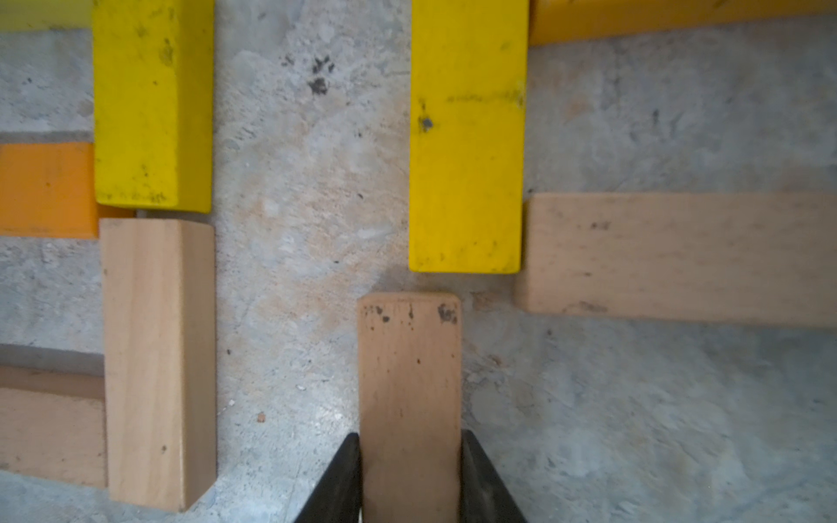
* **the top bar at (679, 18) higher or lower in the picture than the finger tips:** higher
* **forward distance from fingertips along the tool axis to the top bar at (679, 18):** 0.036 meters
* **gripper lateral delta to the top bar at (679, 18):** 0.071 meters right
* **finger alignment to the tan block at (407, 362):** 0.000 meters left, 0.033 meters up
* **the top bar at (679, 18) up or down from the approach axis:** up
